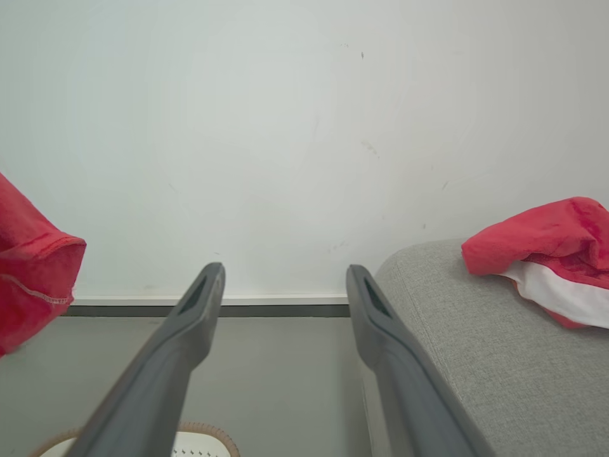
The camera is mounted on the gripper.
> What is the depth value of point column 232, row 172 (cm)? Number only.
66.1
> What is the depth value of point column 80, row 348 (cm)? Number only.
72.7
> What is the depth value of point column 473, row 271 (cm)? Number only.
34.4
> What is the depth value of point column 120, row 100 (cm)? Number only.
60.8
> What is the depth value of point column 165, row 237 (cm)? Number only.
72.7
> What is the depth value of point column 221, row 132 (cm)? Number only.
63.0
